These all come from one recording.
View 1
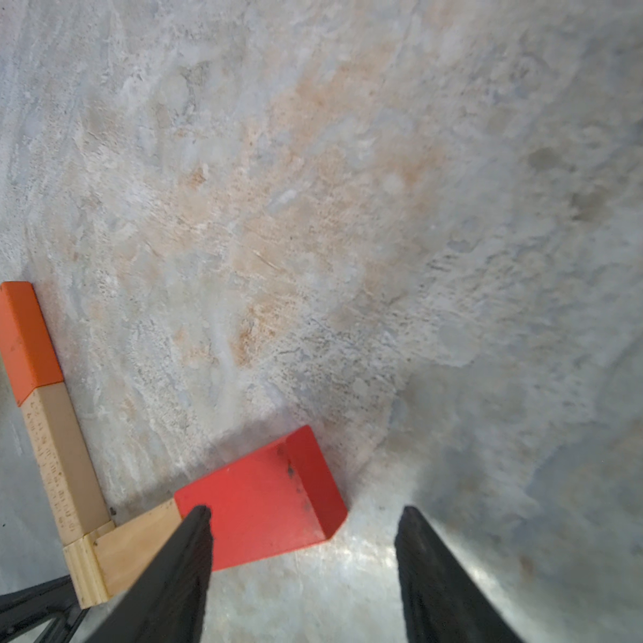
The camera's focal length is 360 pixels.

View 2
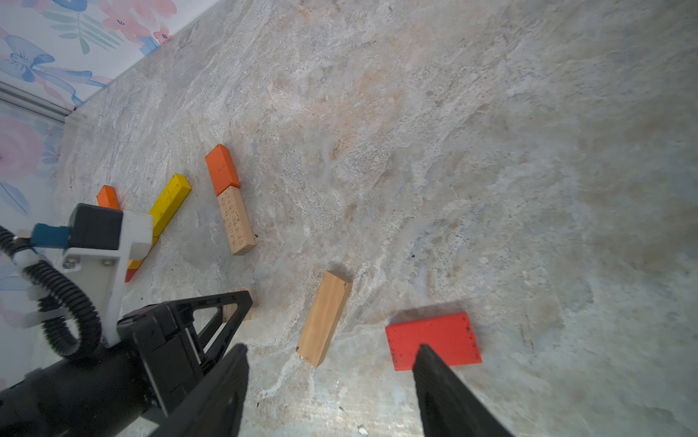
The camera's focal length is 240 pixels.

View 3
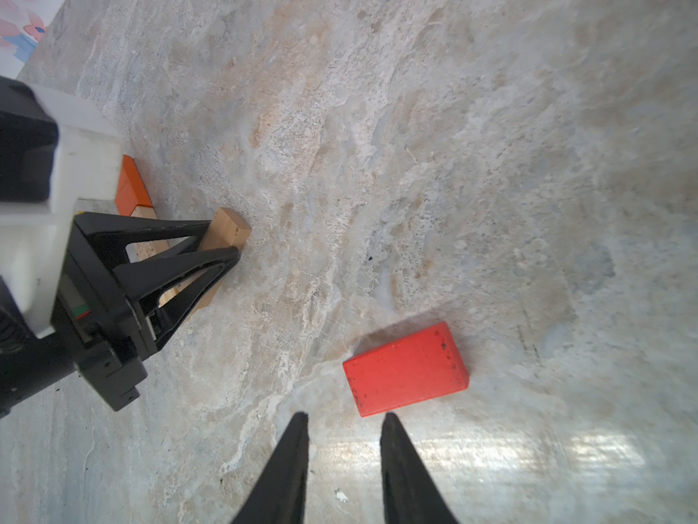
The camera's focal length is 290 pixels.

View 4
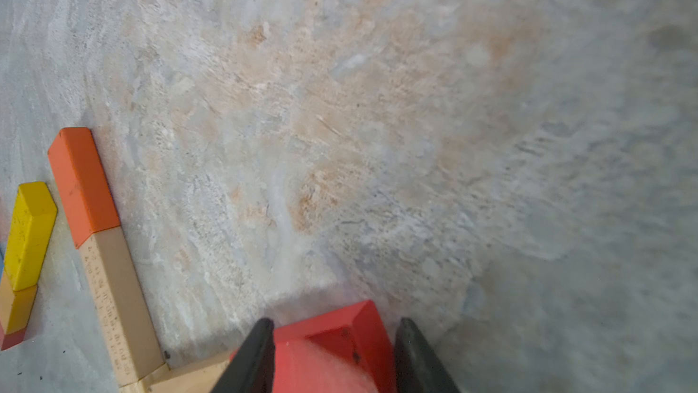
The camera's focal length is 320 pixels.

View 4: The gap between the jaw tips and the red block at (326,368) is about 1.0 centimeters.
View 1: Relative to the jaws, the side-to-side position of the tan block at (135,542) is 7.5 centimeters to the left.
